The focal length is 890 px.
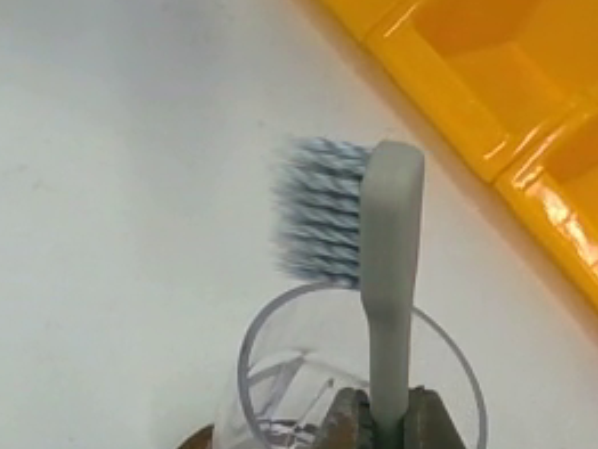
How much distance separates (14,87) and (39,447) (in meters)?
0.19

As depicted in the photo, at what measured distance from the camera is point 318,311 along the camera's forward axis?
0.30m

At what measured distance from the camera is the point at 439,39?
57.9 cm

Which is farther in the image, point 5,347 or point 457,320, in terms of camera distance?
point 457,320

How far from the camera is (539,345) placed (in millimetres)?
475

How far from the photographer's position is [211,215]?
0.45 metres

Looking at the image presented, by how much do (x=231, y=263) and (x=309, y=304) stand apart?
0.490 feet

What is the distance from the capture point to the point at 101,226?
42.1 cm

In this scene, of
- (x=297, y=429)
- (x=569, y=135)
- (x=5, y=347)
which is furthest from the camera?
(x=569, y=135)

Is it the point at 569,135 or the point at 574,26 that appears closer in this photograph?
the point at 569,135

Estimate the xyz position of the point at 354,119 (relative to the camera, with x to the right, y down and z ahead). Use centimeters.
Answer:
(3.5, -6.2, 53.8)

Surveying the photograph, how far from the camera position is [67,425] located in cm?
35.2

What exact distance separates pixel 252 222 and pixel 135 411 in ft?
0.41

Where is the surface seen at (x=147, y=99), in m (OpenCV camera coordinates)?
(-0.078, -0.064, 0.484)

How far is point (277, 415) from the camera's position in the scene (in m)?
0.34

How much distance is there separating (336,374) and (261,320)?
0.06 metres

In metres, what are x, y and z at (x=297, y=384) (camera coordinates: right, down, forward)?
(0.000, 0.059, 0.327)

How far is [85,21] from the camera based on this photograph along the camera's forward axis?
506 mm

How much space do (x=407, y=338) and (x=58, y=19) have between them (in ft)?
1.39

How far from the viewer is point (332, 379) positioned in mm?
324

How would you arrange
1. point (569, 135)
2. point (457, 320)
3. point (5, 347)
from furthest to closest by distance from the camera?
point (569, 135), point (457, 320), point (5, 347)

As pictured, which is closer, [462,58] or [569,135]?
[569,135]

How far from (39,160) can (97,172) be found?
0.085 feet
